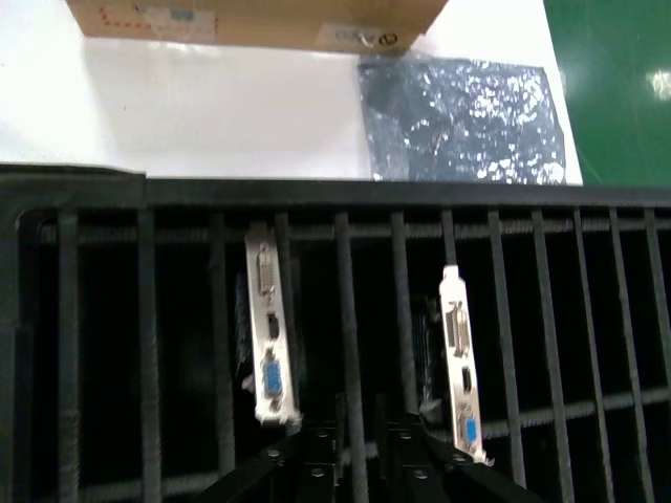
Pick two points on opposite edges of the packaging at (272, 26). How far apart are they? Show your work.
Actual span ≈ 29.4 cm
Edges: (80, 26), (429, 26)
Span in the image = 429 - 80 = 349 px
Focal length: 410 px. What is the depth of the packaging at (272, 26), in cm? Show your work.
Distance = focal length × actual span / span in the image = 410 × 29.4 / 349 = 34.5 cm
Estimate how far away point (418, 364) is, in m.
0.265
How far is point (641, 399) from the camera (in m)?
0.311
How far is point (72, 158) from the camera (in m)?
0.326
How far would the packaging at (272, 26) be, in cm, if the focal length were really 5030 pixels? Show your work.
Distance = focal length × actual span / span in the image = 5030 × 29.4 / 349 = 423.7 cm
